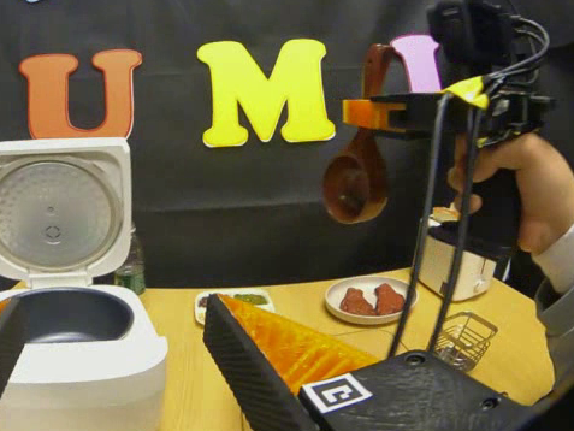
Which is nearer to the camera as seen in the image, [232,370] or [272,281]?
[232,370]

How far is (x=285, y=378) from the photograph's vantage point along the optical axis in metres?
0.10

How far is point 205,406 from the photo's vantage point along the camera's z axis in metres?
0.45

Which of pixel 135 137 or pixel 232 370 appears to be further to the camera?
pixel 135 137

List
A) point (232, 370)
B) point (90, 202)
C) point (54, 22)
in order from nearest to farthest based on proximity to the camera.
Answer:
point (232, 370) < point (90, 202) < point (54, 22)

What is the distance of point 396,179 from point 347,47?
0.40 meters

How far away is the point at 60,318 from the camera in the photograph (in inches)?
18.27

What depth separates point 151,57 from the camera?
2.581 ft

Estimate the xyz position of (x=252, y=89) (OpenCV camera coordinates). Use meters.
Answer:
(-0.072, -0.333, 0.868)

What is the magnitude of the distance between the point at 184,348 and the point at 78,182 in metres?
0.35

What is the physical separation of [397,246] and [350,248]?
0.14 m

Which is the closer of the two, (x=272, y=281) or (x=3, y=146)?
(x=3, y=146)

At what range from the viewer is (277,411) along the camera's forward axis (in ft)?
0.30

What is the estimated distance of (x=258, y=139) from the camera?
2.952ft

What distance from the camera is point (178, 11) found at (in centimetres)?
77.4

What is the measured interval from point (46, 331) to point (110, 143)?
1.074 feet

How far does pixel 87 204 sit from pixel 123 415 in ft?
1.04

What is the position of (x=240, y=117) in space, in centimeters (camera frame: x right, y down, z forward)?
(-10.6, -26.0, 87.8)

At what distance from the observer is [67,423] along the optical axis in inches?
10.80

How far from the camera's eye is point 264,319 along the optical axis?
14.2cm

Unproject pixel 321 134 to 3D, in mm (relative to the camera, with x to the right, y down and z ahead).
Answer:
(92, -217, 934)

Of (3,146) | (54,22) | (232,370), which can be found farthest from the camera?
(54,22)

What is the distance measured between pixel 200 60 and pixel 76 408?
0.83 meters
